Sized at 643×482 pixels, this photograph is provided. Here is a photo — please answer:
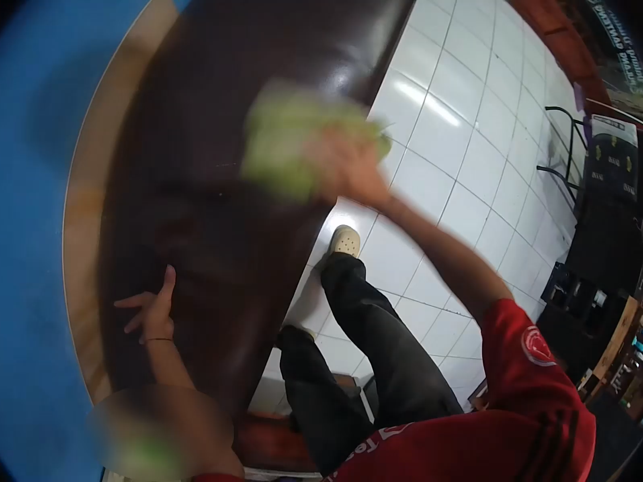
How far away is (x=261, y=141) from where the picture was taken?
0.294 meters

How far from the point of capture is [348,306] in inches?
30.73

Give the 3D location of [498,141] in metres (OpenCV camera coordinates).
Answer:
(0.933, -0.529, 0.969)

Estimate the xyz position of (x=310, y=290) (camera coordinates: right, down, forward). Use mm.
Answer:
(-44, 207, 1014)

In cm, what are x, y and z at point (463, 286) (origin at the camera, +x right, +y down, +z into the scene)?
(18.9, 5.9, 28.5)

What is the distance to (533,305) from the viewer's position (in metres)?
1.426

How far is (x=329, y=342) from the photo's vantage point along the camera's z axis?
1.108 m

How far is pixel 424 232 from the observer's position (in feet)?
1.081

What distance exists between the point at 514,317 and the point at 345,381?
3.554 feet

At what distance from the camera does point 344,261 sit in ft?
2.971

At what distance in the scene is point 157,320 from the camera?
1.002 ft

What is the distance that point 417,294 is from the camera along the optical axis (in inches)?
44.51

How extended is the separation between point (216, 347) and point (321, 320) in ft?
2.045

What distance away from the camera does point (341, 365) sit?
1158 mm

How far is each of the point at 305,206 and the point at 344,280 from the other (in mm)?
530

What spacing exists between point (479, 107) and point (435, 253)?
3.650 ft
